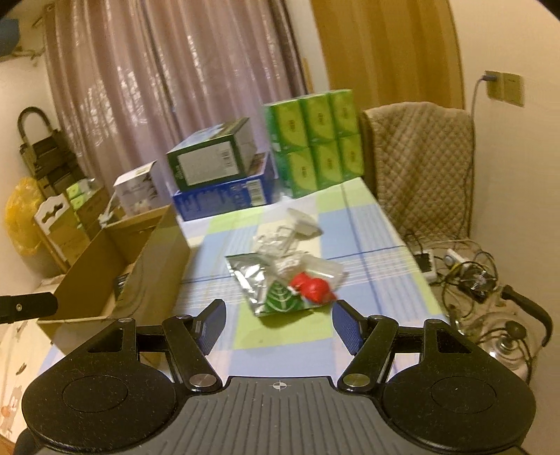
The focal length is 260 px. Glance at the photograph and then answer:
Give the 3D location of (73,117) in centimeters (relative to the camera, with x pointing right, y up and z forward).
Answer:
(-163.6, 99.5, 142.2)

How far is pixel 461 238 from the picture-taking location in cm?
86.3

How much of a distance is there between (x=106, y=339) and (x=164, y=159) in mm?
1881

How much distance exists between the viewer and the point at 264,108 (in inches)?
24.25

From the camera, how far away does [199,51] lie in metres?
1.261

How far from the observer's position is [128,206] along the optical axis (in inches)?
28.83

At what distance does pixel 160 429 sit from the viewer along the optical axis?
0.038 metres

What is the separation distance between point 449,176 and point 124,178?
1100 millimetres

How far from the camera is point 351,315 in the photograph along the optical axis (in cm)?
10.3

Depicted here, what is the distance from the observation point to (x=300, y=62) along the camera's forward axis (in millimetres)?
1287

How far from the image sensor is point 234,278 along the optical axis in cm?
50.7

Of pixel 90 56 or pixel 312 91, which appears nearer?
pixel 312 91

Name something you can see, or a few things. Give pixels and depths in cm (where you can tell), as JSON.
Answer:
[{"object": "padded chair", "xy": [420, 164], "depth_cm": 76.0}, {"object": "silver foil pouch", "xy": [252, 280], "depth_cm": 44.4}, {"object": "open cardboard box", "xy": [147, 265], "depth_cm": 40.5}, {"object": "kettle", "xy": [504, 336]}, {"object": "blue box", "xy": [224, 196], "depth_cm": 71.5}]

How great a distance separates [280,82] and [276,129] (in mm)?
985

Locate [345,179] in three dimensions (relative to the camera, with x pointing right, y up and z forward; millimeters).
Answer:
(197, 186, 746)

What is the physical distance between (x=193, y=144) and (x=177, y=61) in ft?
3.910
